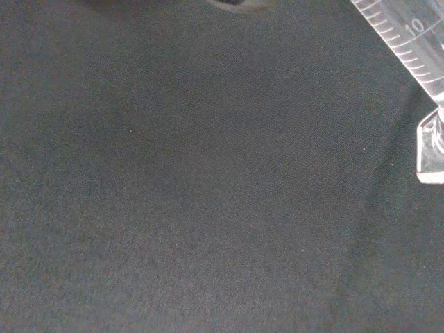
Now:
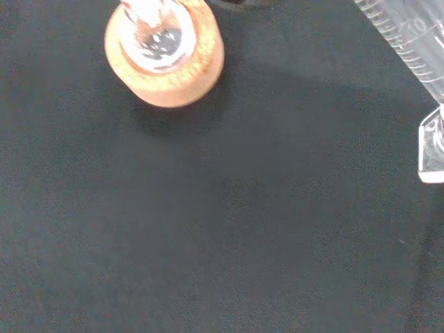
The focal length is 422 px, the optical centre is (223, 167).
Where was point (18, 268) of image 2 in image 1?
out of view
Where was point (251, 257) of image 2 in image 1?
[201, 158]
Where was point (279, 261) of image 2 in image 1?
[232, 165]
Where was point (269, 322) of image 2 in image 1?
[216, 228]
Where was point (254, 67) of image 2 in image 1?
out of view
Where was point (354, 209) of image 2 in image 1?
[319, 113]
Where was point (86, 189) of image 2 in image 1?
[3, 66]
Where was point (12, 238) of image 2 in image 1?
out of view
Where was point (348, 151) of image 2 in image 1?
[320, 46]
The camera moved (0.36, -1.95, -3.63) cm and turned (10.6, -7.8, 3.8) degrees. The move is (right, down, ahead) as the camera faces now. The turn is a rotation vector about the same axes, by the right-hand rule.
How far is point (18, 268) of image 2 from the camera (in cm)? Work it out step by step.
Same point in image 1: out of view, so can't triangulate
Depth by eye ≈ 30.6 cm
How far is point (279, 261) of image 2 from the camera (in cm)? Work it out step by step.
Same point in image 1: (232, 165)
Lens distortion: small
Without the rotation = (232, 165) rotated by (-10.6, 7.8, -3.8) degrees = (293, 242)
Shift in y = 242 - 261 = -19 px
Pixels from centre = 242 - 167 = 75 px
Depth = (focal length × move down - pixels from centre × move ahead) / shift = (422 × (-1.95) - 75 × (-3.63)) / (-19) = (-822.9 - (-272.25)) / (-19) = -550.65 / (-19) = 29.0 cm
